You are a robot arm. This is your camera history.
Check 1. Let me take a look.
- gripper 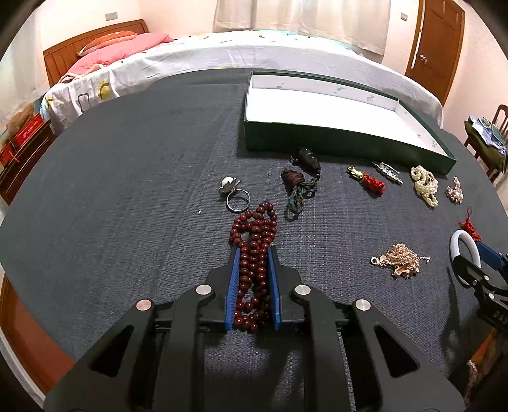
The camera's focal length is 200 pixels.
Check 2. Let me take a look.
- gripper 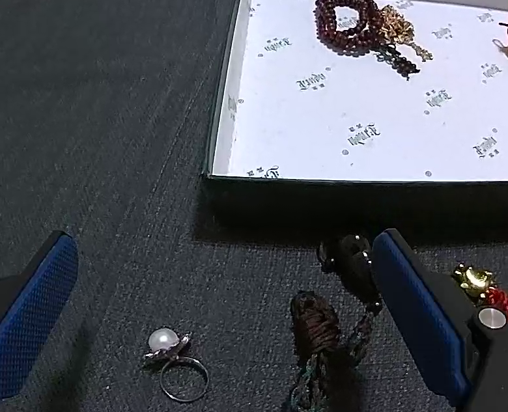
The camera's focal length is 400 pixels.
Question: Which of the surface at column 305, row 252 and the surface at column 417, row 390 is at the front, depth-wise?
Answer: the surface at column 417, row 390

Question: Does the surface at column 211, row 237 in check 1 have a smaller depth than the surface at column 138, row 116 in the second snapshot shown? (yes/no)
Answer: yes

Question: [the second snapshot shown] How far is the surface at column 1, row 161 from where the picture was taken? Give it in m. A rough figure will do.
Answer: roughly 0.20 meters

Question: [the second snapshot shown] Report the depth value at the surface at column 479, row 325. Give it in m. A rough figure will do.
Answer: roughly 0.07 meters

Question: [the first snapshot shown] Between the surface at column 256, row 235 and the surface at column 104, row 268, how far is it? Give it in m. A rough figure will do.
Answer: roughly 0.12 meters

